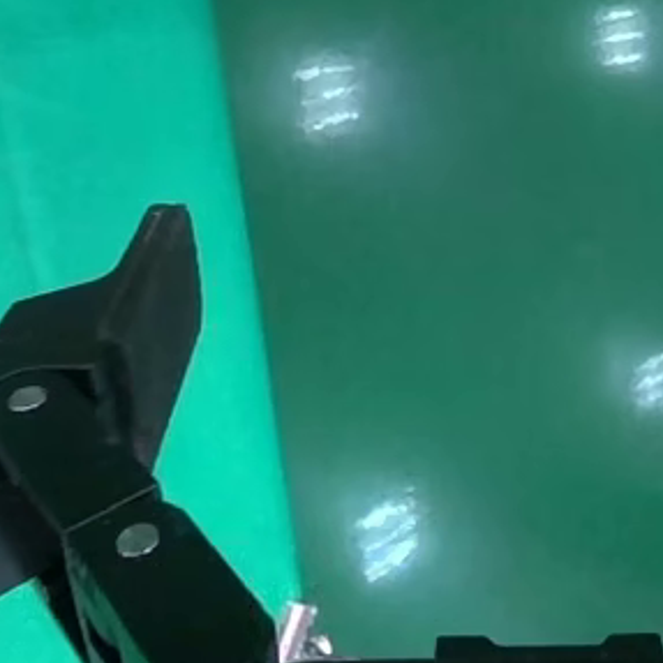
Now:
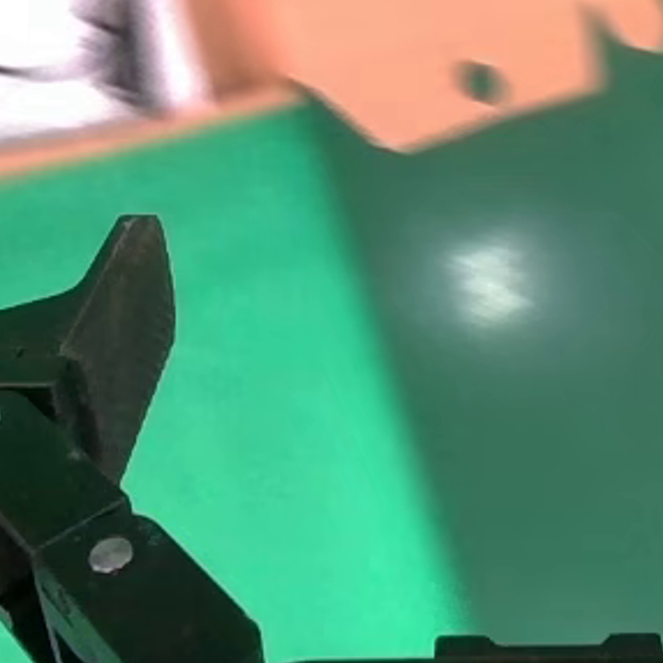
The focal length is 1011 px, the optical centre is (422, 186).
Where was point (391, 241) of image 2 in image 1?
[258, 21]
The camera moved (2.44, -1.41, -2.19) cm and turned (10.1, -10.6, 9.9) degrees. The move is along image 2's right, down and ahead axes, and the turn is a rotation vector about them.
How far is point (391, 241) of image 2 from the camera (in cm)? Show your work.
Same point in image 1: (258, 21)
Lens distortion: small
Corrected for the turn = (258, 21) rotated by (-10.1, 10.6, -9.9) degrees = (437, 215)
Shift in x = 437 − 391 = 46 px
Pixels from centre = 437 − 422 = 15 px
Depth = (focal length × move right − pixels from centre × move ahead) ÷ shift = (1011 × 2.44 − 15 × (-2.19)) ÷ 46 = (2466.84 − (-32.85)) ÷ 46 = 2499.69 ÷ 46 = 54.3 cm
